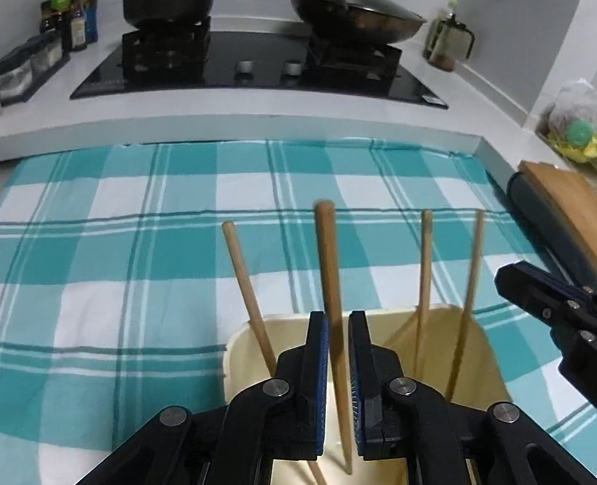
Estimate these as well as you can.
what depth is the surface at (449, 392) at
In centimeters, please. 20.9 cm.
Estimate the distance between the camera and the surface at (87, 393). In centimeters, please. 23.2 cm.
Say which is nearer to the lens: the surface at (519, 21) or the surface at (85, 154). The surface at (85, 154).
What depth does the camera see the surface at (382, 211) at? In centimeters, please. 44.2 cm.
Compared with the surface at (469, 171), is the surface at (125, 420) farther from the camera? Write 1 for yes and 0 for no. 0
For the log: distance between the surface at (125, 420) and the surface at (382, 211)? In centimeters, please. 39.0 cm.
